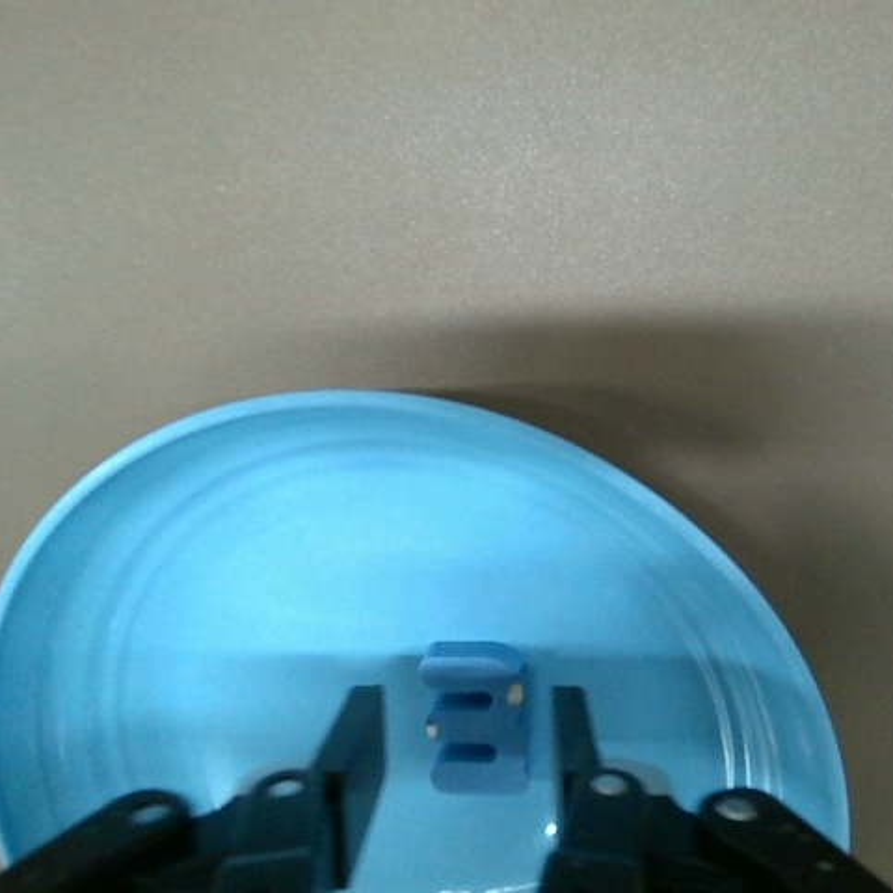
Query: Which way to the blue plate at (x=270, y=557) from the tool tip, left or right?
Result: left
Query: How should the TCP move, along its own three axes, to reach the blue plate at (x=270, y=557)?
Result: left 1.8 inches, up 1.5 inches and forward 0.2 inches
